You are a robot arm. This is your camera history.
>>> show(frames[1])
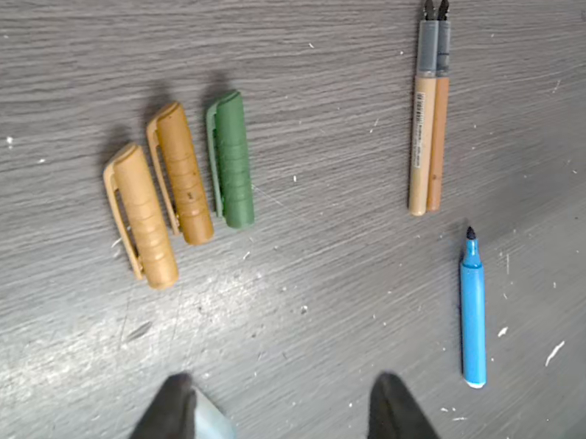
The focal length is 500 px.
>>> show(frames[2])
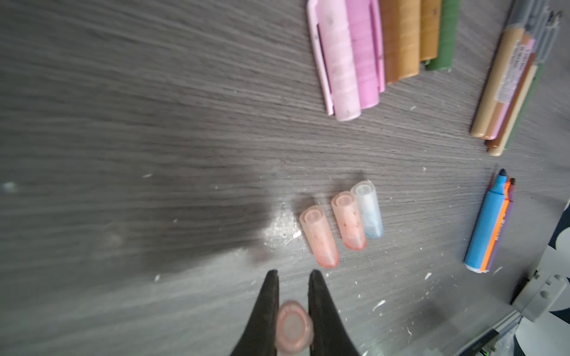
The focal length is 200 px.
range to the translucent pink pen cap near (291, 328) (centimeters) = 6
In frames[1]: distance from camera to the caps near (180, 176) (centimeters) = 20
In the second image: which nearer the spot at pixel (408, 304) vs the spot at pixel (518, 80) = spot at pixel (518, 80)
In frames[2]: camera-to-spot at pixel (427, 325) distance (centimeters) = 26
